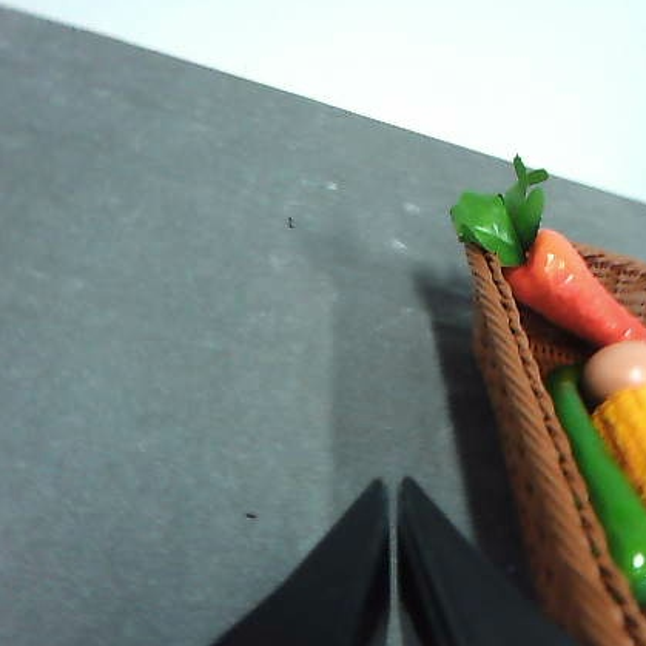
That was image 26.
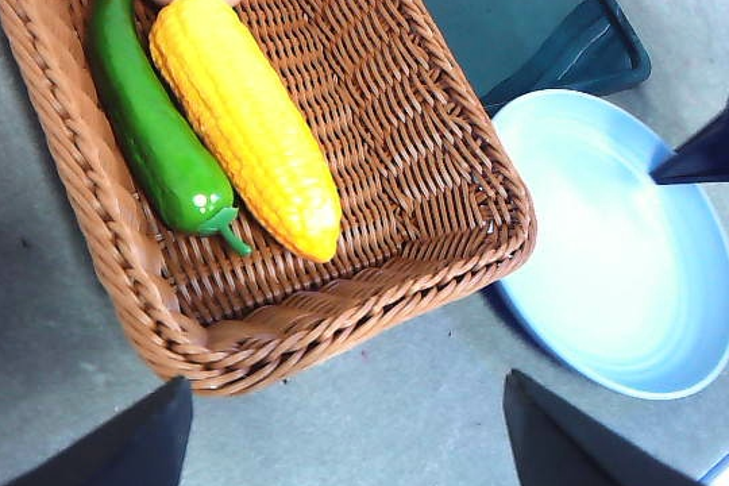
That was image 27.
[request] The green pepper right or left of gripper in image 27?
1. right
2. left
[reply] 2
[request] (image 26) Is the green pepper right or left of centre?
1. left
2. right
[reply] 2
